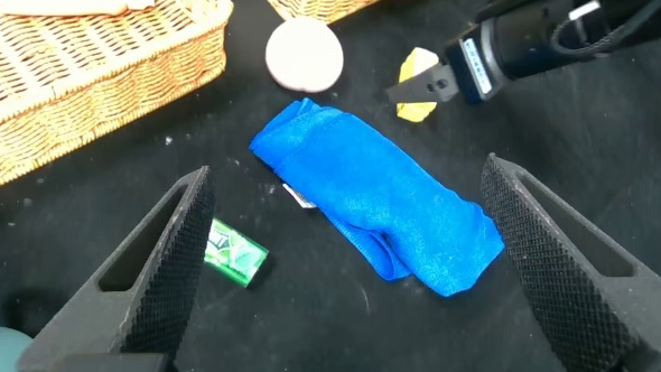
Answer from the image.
Q1. In three-dimensional space, how far apart are the towel seen at (376, 204) and the point at (120, 63)? Use a full sentence.
A1. The real-world distance between the towel seen at (376, 204) and the point at (120, 63) is approximately 19.7 cm.

Q2. The towel seen at (376, 204) or the point at (202, 93), which one's closer? Use a full sentence.
A2. Of the two, the point at (202, 93) and the towel seen at (376, 204), the one nearest the camera is the towel seen at (376, 204).

Q3. How long would a straight line from the point at (341, 18) to the point at (154, 301) be? Use a full sentence.
A3. Between the point at (341, 18) and the point at (154, 301), the distance is 38.2 cm.

Q4. Depth-wise, the point at (341, 18) or the point at (253, 185): which comes first? Use a full sentence.
A4. Between the point at (253, 185) and the point at (341, 18), the nearer to the camera turns out to be the point at (253, 185).

Q5. Between the point at (120, 63) and the point at (175, 10), what's closest to the camera? Use a full sentence.
A5. Checking the point at (120, 63) against the point at (175, 10), the one with less depth is the point at (120, 63).

Q6. camera to the point at (276, 249) distance pls
Use a full sentence.
A6. From where the picture was taken, the point at (276, 249) is about 28.1 cm away.

Q7. Find the distance between the point at (154, 301) and the camera. Use a full sentence.
A7. The estimated depth of the point at (154, 301) from the camera is 7.4 cm.

